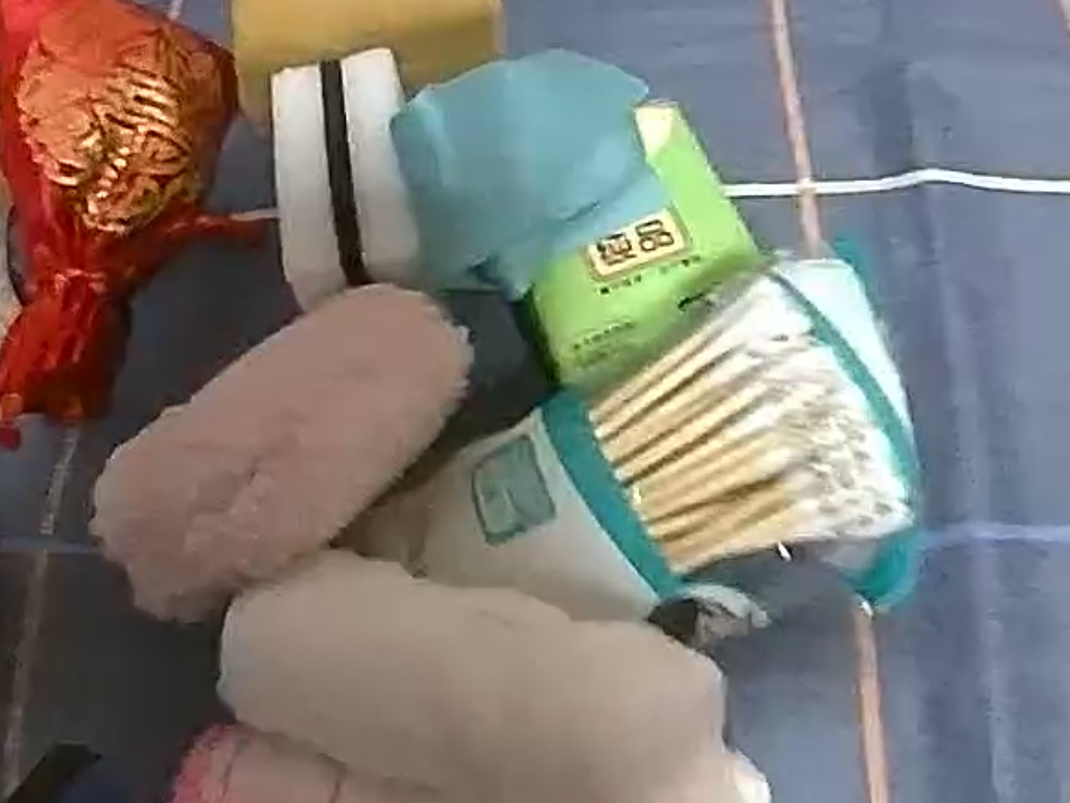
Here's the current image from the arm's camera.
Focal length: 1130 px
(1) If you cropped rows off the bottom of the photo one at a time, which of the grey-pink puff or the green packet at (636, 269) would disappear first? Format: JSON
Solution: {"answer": "the grey-pink puff"}
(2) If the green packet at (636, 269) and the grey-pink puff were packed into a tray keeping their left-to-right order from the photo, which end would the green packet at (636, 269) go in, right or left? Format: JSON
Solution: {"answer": "right"}
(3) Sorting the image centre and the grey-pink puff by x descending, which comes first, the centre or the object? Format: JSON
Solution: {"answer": "the centre"}
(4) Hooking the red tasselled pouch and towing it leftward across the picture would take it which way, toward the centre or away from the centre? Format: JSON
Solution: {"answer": "away from the centre"}
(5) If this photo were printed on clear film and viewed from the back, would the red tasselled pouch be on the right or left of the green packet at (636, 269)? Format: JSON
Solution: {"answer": "right"}
